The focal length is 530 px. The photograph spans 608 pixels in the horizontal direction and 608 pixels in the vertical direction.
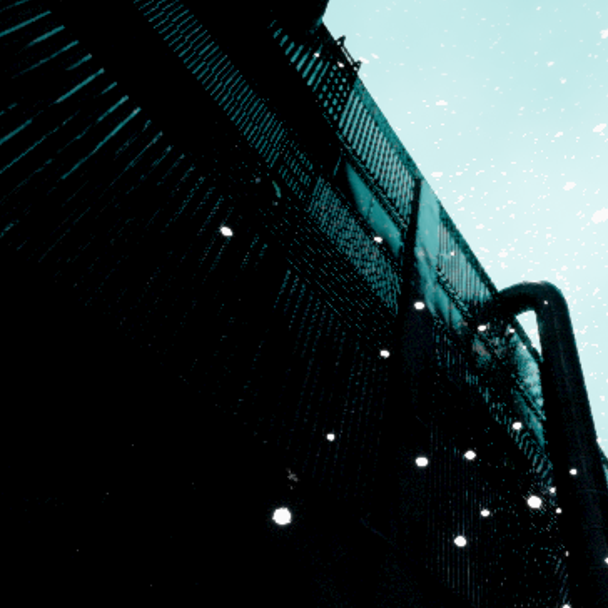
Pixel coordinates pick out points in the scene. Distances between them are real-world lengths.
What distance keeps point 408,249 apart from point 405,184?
250cm

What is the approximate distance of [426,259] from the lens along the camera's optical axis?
11.9 meters

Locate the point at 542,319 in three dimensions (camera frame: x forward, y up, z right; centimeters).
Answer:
(1469, -46, 702)

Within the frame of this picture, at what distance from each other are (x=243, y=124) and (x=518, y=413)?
34.4ft

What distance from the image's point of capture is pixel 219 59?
8796mm

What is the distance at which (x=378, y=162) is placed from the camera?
12.5 m

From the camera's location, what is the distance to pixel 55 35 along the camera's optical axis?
636 cm

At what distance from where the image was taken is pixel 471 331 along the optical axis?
44.4 ft

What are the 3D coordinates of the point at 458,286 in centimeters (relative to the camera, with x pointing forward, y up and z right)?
(1368, 44, 416)

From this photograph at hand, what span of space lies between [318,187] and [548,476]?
1017cm

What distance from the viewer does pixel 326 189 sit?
32.4 feet

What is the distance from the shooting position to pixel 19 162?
5330 mm

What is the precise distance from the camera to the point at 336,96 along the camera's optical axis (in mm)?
11231

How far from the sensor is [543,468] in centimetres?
1350

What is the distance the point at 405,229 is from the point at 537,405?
7.46 meters

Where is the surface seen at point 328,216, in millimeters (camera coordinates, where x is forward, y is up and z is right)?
(9507, 1488, 520)

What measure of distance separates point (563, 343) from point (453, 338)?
13.0 ft
